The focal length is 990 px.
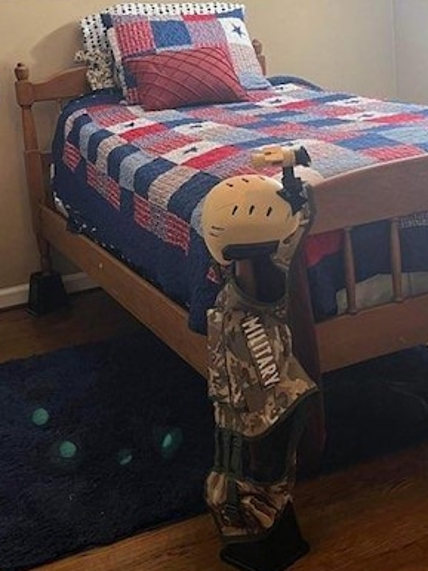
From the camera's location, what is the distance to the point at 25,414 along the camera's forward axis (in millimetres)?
3070

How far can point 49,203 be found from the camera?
3.98m

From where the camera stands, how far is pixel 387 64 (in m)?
4.67

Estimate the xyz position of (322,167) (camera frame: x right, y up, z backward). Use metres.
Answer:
(0.27, 0.30, -2.47)

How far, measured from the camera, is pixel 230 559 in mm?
2258

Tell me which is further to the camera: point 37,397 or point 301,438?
point 37,397

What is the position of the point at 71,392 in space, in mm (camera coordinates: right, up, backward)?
(-443, -331, -3198)

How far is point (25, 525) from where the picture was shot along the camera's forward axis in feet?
8.12

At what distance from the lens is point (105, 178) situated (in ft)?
10.5

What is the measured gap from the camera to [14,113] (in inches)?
157

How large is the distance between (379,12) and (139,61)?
1432 millimetres

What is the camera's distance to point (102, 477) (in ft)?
8.72

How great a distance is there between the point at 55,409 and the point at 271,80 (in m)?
1.79

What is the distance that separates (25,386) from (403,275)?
54.2 inches

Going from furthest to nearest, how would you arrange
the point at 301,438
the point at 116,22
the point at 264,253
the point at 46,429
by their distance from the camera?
1. the point at 116,22
2. the point at 46,429
3. the point at 301,438
4. the point at 264,253

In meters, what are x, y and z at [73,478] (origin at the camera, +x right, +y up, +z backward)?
(-0.36, -0.49, -2.66)

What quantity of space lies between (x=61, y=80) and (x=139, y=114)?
0.52 metres

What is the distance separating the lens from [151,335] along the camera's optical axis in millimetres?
3667

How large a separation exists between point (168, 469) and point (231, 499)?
48 centimetres

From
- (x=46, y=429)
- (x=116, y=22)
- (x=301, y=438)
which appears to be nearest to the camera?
(x=301, y=438)

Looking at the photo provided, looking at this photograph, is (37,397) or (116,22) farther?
(116,22)

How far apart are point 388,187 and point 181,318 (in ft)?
2.10

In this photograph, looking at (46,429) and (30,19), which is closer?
(46,429)
